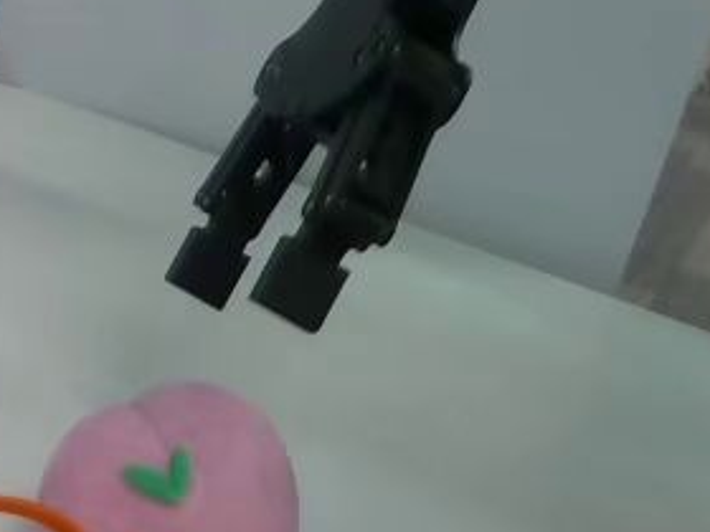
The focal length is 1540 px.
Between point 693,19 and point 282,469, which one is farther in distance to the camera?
point 693,19

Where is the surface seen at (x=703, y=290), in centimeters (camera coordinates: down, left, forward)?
(4.4, -62.9, 277.4)

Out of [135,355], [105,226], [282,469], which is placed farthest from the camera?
[105,226]

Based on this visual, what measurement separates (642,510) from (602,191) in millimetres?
288

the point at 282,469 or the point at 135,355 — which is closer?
the point at 282,469

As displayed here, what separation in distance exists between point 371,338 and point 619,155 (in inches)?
8.53

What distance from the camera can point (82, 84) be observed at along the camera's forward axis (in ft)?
2.658

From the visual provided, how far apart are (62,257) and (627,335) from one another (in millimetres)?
258

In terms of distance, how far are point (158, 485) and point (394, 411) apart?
0.194 m

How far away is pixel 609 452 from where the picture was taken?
54.0cm

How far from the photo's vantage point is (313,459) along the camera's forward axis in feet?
1.530

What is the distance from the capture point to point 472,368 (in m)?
0.589

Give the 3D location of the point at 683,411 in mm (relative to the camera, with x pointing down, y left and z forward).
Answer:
(58, -130, 607)

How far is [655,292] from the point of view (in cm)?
266.4

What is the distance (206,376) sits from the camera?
1.659ft

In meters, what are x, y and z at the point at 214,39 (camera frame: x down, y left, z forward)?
(-0.114, 0.071, 0.787)

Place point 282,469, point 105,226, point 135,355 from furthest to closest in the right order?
point 105,226, point 135,355, point 282,469

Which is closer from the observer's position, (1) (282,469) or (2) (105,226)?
(1) (282,469)

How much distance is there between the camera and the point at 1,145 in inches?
27.92

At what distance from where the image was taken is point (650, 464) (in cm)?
54.0

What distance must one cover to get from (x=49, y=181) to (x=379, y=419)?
233 mm

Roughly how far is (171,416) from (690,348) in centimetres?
39.9

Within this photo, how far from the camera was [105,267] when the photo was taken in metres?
0.587
